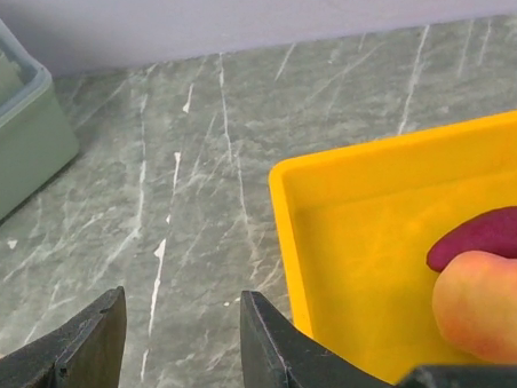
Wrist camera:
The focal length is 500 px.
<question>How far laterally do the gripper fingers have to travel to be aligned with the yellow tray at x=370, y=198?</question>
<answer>15.9 centimeters to the right</answer>
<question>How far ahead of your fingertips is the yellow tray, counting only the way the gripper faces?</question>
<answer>24.2 centimeters</answer>
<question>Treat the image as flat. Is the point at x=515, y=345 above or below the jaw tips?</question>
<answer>below</answer>
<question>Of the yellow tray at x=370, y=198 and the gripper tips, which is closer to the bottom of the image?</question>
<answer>the gripper tips</answer>
